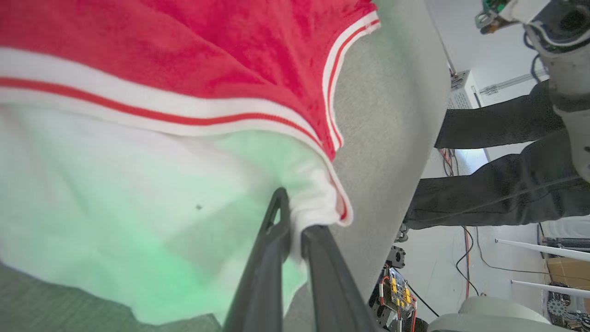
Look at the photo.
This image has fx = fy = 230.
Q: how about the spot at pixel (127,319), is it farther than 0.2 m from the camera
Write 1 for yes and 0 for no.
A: 0
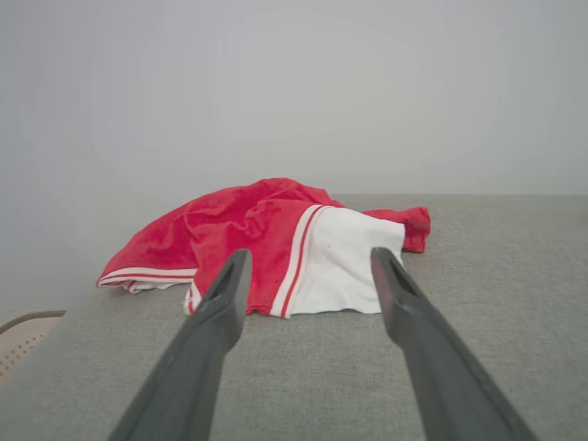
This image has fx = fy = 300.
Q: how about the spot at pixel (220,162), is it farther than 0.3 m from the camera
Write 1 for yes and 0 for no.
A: 1
